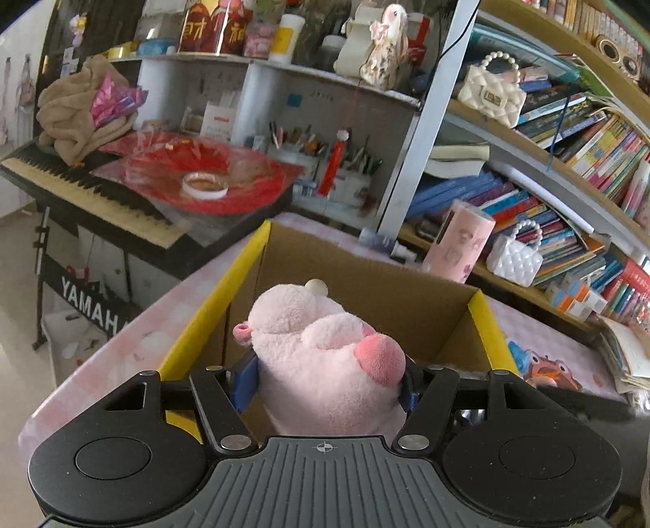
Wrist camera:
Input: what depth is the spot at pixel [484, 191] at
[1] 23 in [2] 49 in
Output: 1
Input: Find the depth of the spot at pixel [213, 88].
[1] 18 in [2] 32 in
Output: 2
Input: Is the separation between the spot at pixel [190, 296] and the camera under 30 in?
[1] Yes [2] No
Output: 1
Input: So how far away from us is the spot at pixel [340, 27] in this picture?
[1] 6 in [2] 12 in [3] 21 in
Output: 3
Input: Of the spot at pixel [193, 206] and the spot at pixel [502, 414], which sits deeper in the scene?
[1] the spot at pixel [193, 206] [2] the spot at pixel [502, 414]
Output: 1
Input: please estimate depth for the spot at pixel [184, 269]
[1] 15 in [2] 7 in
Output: 1
